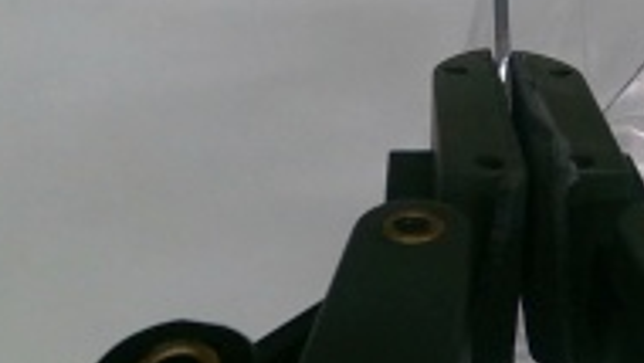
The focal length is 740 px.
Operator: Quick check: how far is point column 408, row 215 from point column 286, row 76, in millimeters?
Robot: 143 millimeters
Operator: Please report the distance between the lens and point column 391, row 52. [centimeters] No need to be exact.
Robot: 21 centimeters
